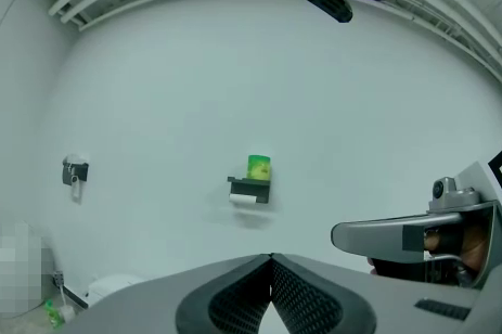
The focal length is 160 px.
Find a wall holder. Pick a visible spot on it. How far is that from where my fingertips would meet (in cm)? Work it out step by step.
Where the fingertips would meet: pixel (283, 247), depth ≈ 11.0 cm
Wall holder: pixel (246, 190), depth ≈ 70.9 cm
Forward = object depth − fingertip depth = 70.9 − 11.0 = 59.9 cm
Right of the fingertips ≈ -12.2 cm
Down from the fingertips ≈ 2.7 cm
Distance = √(forward² + right² + down²) = √(59.9² + (-12.2)² + 2.7²) = 61.2 cm
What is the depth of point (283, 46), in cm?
78.6
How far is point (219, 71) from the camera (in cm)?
76.8
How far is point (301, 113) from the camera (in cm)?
74.4
